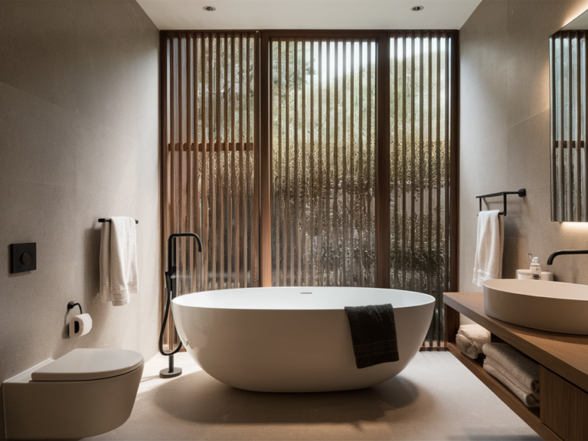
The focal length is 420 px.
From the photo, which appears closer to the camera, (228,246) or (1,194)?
(1,194)

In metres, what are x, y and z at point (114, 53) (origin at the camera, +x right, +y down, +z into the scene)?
(-1.22, -1.14, 2.92)

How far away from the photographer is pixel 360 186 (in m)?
3.64

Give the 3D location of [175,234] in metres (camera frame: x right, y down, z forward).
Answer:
(-0.89, 0.11, 3.23)

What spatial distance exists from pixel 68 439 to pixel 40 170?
4.34 feet

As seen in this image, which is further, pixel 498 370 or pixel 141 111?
pixel 141 111

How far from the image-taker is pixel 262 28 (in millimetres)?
3623

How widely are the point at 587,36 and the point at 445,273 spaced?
2156 mm

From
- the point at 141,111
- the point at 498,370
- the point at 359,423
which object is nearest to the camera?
the point at 498,370

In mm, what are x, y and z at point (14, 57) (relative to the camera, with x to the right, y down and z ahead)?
(-1285, -755, 1995)

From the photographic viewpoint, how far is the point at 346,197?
3.64 meters

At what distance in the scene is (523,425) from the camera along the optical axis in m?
2.27

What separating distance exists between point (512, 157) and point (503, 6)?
41.4 inches

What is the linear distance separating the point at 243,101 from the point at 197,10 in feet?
2.53

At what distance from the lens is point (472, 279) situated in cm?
332

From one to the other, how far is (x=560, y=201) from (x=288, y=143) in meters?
2.15

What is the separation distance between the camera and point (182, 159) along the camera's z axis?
3.69 metres

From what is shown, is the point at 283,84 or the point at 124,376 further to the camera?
the point at 283,84

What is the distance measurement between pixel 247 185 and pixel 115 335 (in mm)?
1541

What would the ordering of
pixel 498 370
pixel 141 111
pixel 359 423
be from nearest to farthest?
pixel 498 370 < pixel 359 423 < pixel 141 111

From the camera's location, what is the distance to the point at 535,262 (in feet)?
7.23

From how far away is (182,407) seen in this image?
2.59 metres

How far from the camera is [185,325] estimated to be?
2.65m
